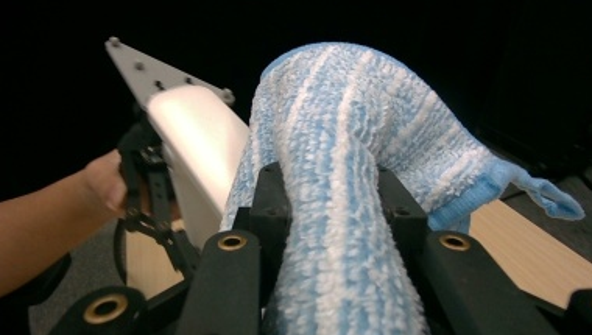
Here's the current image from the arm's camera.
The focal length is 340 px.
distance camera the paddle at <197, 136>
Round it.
16 cm
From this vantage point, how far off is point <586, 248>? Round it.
136 cm
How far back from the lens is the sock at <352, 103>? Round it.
10 cm
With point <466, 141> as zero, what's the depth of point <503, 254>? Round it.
35 cm
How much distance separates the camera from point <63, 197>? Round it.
33 cm
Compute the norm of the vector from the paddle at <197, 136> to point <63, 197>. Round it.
25 cm
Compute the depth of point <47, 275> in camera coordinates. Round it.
43 cm
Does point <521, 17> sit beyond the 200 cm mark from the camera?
no
